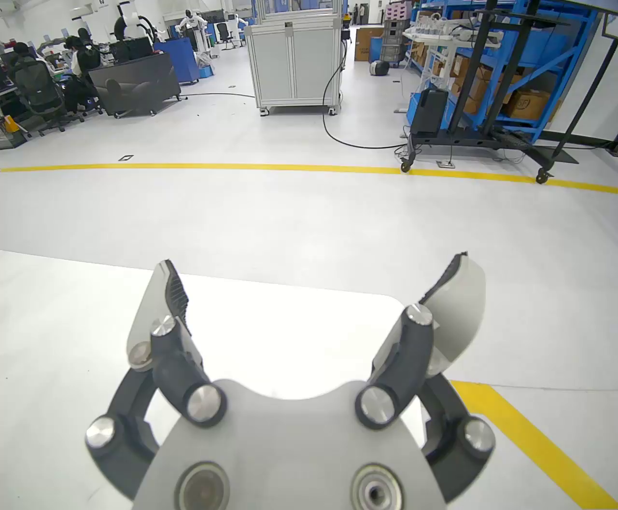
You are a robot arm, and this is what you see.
How far is the surface at [245, 367] from where the picture was taken?
(A) 86.6 cm
(B) 30.1 cm
(C) 51.1 cm
B

How far is the surface at [296, 170] from where the picture was taken?
(A) 108.2 cm
(B) 178.7 cm
(C) 295.2 cm
B

How far is the surface at [440, 391] from where the picture was taken?
(A) 13.8 cm
(B) 4.3 cm
(C) 7.7 cm
C

How far is the surface at [281, 350] from where the picture was taken?
(A) 57.8 cm
(B) 31.3 cm
B

How far is the surface at [307, 120] from where the picture was taken?
(A) 524.3 cm
(B) 251.6 cm
B

How far is the surface at [267, 120] from where the picture was taken?
(A) 119.7 cm
(B) 559.4 cm
(C) 1209.1 cm
(D) 258.8 cm
D

How far is the surface at [281, 350] away from the surface at [267, 120]?
(A) 132.6 cm
(B) 279.2 cm
B

Range to the surface at [260, 267]?
(A) 250.9 cm
(B) 116.8 cm
B

